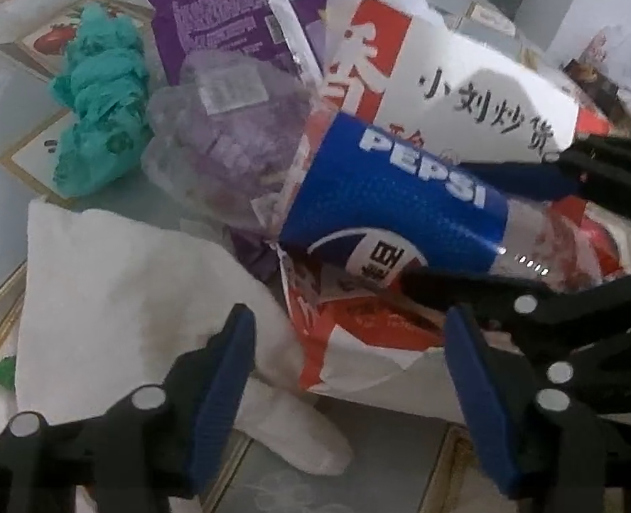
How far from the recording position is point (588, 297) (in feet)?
0.373

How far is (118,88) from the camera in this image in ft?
0.671

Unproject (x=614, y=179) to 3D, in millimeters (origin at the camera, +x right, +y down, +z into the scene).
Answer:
(115, -27, 138)

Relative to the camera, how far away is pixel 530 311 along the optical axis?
12.0 centimetres

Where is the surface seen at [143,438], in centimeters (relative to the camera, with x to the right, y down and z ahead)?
(-3.2, 3.4, 7.1)

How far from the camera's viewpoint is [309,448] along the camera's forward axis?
0.158 meters

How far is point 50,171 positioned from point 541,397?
252 mm

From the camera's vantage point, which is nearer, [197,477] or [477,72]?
[197,477]

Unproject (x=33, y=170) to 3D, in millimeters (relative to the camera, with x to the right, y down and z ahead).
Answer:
(-165, -45, 212)

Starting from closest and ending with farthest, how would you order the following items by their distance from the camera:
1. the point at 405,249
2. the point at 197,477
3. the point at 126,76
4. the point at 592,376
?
the point at 197,477
the point at 592,376
the point at 405,249
the point at 126,76

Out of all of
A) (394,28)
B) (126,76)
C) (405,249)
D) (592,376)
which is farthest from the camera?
(126,76)

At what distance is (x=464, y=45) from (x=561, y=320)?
128 millimetres

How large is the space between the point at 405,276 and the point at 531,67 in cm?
35.4

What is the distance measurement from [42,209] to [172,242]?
77 mm

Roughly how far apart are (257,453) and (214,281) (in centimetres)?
7.5

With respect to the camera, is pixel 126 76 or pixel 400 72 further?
pixel 126 76

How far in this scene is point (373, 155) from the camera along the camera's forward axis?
14.6cm

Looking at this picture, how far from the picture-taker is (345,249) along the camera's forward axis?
0.509 feet

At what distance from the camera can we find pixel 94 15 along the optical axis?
20.7 cm

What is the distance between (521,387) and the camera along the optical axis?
0.080m

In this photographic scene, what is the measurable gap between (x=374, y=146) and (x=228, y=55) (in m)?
0.104

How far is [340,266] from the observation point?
160 millimetres

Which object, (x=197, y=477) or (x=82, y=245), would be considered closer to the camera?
(x=197, y=477)
